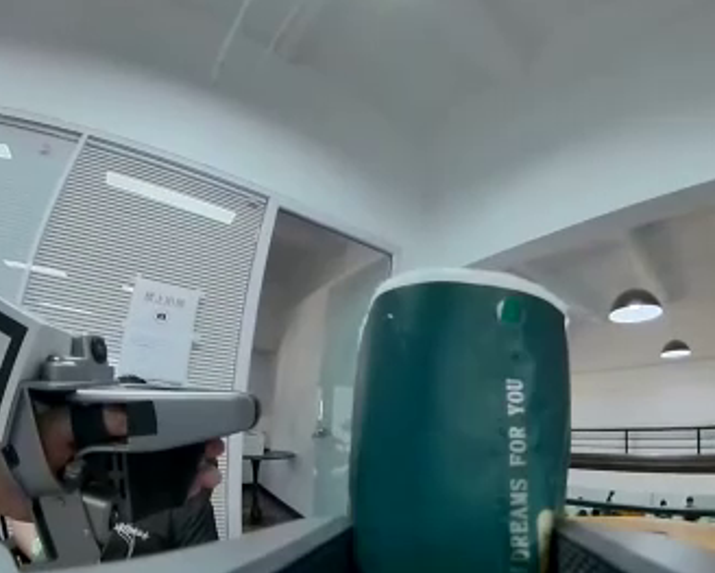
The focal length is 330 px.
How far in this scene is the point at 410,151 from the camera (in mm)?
2547

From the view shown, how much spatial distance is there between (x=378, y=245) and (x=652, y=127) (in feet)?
5.323

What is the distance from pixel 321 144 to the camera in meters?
2.162

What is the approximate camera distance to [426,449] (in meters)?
0.075

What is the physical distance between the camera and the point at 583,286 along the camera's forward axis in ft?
13.689

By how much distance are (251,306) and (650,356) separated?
5885 mm

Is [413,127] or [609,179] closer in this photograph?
[609,179]

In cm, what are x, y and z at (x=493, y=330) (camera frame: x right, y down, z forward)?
(3.7, 1.1, 8.5)

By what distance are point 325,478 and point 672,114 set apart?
294.1 cm

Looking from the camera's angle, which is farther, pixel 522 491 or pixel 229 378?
pixel 229 378

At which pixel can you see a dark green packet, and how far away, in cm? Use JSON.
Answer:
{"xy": [454, 530], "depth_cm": 6.5}

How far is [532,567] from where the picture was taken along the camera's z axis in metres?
0.057

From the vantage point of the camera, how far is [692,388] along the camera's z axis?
3.225 m

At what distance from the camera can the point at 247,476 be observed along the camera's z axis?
11.479 feet

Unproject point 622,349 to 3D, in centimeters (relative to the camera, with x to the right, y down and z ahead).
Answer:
(456.7, 93.8, 445.0)

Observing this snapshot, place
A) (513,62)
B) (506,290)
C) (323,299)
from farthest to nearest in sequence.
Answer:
(323,299), (513,62), (506,290)

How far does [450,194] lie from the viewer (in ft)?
7.194

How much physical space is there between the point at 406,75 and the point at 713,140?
203.9 centimetres
